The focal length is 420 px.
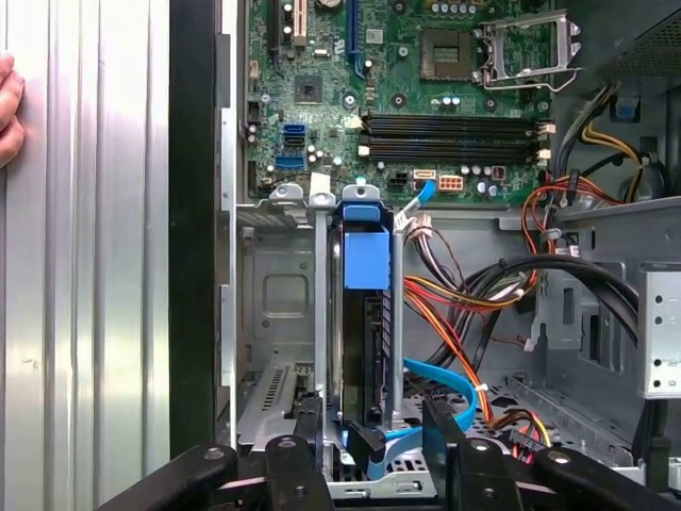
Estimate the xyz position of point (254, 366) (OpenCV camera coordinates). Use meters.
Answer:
(-0.071, 0.087, 0.347)

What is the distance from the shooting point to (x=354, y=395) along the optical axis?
20.0 cm

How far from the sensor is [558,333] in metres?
0.302

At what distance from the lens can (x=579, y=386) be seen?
303 millimetres

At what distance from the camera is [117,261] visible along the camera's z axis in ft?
1.126

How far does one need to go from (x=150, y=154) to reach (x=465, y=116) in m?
0.257

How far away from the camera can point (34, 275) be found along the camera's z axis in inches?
13.35

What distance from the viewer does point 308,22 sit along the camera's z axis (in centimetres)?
33.0

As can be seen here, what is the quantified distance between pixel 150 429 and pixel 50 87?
29.2 cm

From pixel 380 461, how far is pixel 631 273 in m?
0.202

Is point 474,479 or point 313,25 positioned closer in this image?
point 474,479

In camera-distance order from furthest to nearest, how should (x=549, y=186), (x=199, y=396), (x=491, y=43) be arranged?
(x=491, y=43)
(x=549, y=186)
(x=199, y=396)

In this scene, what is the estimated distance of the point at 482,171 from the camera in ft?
1.104

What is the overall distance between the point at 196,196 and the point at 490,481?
145mm

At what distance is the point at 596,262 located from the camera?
0.922 ft

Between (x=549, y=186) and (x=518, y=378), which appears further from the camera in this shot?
(x=518, y=378)

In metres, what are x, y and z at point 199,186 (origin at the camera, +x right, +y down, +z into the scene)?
(-0.058, -0.031, 0.174)

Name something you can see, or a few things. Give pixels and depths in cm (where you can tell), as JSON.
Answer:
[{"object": "disk", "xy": [360, 351], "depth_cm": 20.0}, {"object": "blue ribbon cable", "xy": [467, 391]}]
